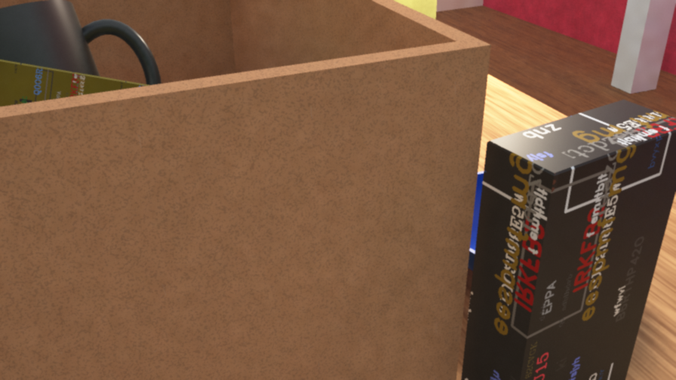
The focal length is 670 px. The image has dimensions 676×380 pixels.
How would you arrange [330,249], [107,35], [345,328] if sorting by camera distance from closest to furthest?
[330,249], [345,328], [107,35]

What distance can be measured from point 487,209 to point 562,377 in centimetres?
10.9

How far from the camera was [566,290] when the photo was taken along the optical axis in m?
0.325

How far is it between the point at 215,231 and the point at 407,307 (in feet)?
0.372

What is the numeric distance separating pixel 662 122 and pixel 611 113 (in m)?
0.023

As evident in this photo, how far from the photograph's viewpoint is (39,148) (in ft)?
0.748

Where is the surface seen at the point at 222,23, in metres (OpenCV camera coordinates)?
(-0.108, -0.156, 0.631)

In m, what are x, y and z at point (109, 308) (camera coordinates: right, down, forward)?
(-0.091, 0.047, 0.266)

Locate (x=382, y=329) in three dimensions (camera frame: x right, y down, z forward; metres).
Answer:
(0.022, 0.070, 0.335)

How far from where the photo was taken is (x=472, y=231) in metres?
0.547

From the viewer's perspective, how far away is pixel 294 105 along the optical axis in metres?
0.260

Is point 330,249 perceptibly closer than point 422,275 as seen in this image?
Yes

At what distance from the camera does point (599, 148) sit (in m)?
0.302

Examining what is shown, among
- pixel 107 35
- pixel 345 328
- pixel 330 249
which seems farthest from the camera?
pixel 107 35

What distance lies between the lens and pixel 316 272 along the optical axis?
301 mm

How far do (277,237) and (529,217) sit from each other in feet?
0.368

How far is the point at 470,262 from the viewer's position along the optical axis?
18.54 inches

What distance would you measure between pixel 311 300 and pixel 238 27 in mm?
376

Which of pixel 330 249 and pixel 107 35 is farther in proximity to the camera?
pixel 107 35

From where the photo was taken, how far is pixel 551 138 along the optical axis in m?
0.311

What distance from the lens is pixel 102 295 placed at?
0.861 feet

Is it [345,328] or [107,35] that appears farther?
[107,35]

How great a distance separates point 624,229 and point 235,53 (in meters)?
0.421
